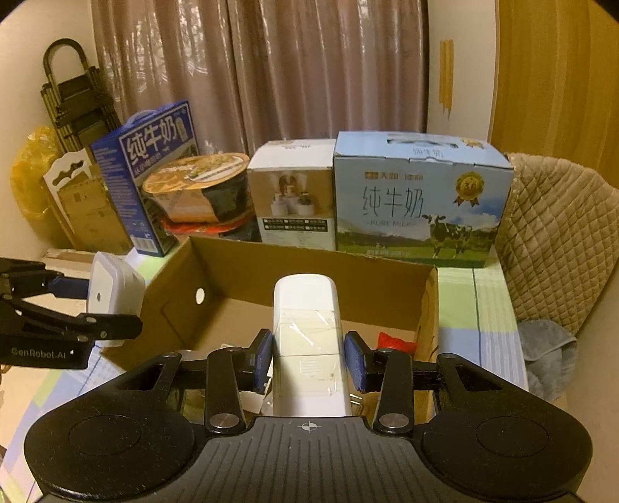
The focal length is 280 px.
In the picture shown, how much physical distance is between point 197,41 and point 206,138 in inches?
22.15

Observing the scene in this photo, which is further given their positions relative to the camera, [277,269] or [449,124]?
[449,124]

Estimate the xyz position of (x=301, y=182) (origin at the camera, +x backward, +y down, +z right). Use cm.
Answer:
(-41.1, -12.5, -1.1)

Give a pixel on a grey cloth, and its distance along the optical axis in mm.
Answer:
(545, 351), 506 mm

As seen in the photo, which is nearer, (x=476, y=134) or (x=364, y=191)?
(x=364, y=191)

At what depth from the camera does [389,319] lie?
38.0 centimetres

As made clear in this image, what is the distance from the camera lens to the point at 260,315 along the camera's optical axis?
434mm

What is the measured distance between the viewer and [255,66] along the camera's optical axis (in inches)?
42.51

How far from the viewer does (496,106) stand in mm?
380

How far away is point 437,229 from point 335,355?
357mm

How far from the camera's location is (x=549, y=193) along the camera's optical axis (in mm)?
406

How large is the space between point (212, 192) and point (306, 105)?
42.19 inches

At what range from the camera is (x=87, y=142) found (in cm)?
124.0

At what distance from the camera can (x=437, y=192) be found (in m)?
0.376

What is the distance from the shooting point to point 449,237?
42.5cm

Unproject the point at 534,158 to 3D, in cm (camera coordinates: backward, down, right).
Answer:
(-38.8, -20.4, 42.0)

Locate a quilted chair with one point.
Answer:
(557, 217)

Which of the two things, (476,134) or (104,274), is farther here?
(476,134)

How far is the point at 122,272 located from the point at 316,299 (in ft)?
0.453
